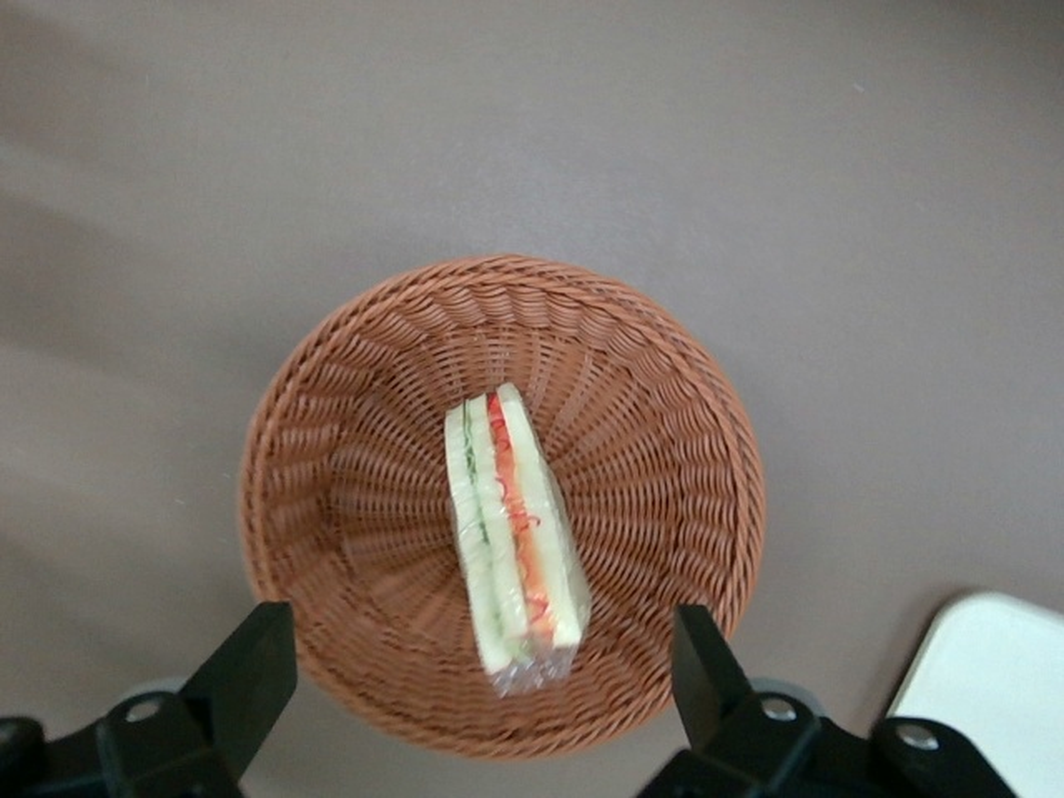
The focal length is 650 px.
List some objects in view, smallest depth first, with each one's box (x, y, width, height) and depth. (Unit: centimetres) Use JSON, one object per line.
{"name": "wrapped sandwich", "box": [446, 384, 144, 311], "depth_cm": 30.1}
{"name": "brown wicker basket", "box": [241, 256, 522, 502], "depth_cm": 39.2}
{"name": "white rectangular object", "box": [888, 592, 176, 206], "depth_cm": 42.9}

